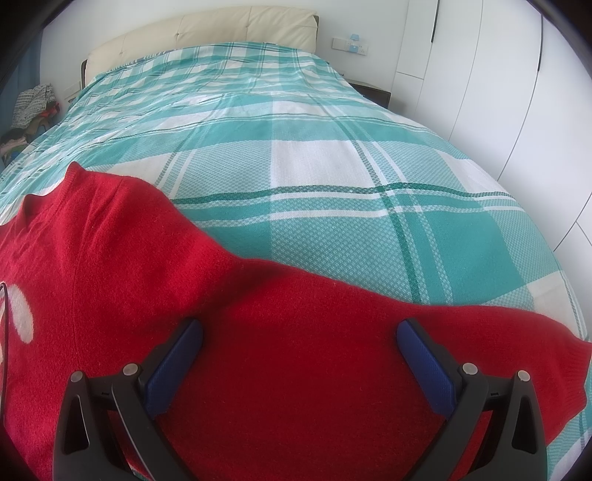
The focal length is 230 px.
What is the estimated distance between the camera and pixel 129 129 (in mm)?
253

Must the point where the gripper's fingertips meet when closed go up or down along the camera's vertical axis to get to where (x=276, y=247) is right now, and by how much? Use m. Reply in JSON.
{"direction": "up", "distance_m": 0.040}

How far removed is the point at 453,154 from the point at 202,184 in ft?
0.89

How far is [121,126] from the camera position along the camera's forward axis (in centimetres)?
29.4

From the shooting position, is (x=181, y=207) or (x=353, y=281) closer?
(x=353, y=281)

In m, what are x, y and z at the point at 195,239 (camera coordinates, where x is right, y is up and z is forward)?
(-0.050, 0.007, 0.103)

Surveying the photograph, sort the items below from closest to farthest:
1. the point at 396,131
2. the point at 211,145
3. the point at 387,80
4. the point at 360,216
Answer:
the point at 360,216 → the point at 211,145 → the point at 396,131 → the point at 387,80

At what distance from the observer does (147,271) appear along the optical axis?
0.305 feet

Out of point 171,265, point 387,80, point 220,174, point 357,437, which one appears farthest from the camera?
point 387,80

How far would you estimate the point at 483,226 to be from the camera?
130 millimetres

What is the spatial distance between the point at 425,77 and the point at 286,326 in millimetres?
1591

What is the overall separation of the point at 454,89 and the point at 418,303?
133.5 centimetres

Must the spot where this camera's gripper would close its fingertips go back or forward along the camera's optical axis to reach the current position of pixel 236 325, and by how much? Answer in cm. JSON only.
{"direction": "back", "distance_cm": 3.7}

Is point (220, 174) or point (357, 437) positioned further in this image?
point (220, 174)

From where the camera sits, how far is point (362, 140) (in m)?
0.20

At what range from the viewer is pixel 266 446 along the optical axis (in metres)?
0.06

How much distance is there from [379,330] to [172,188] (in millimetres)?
160

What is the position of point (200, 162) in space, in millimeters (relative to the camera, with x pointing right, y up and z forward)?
(-81, 75, 165)

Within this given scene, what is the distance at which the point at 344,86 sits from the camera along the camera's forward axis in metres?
0.66

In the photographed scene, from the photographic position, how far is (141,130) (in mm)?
239

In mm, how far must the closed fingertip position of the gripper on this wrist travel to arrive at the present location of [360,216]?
68

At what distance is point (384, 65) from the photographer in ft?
3.77

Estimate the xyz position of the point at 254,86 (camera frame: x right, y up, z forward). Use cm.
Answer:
(-11.9, 44.7, 48.3)

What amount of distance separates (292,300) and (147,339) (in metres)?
0.07

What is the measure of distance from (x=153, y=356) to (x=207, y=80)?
93.5cm

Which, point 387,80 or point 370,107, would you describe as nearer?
point 370,107

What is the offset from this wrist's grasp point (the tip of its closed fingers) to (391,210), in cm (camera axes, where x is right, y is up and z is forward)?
(5.8, 6.4, 0.6)
